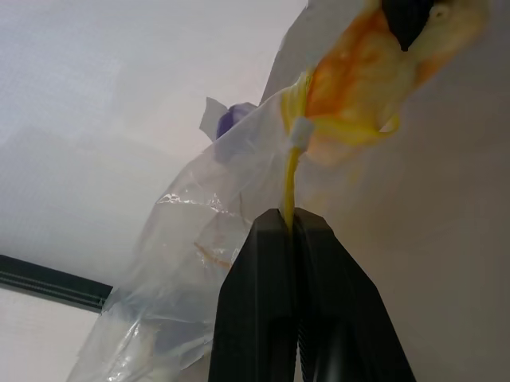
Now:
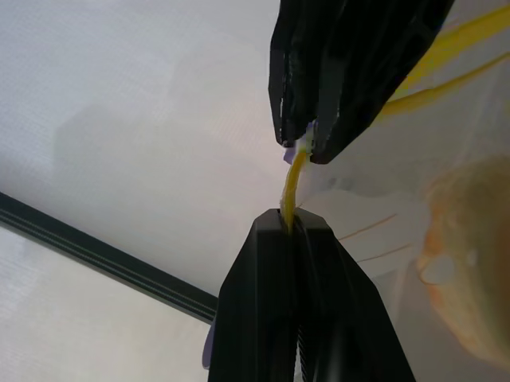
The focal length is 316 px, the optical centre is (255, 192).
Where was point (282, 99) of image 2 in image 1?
moved
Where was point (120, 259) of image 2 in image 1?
[60, 280]
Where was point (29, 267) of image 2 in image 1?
out of view
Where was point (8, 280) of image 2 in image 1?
out of view
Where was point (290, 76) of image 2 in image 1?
moved
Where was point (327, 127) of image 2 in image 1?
moved
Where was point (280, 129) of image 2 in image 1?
moved
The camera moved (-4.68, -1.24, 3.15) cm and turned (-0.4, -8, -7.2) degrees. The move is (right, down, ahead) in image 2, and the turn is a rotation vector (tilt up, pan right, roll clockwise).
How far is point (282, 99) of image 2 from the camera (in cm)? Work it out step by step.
Match in image 1: it moved, so can't triangulate
Estimated depth ≈ 8.8 cm
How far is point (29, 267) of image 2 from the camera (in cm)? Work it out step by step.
Match in image 1: out of view, so can't triangulate
Estimated depth ≈ 72.3 cm
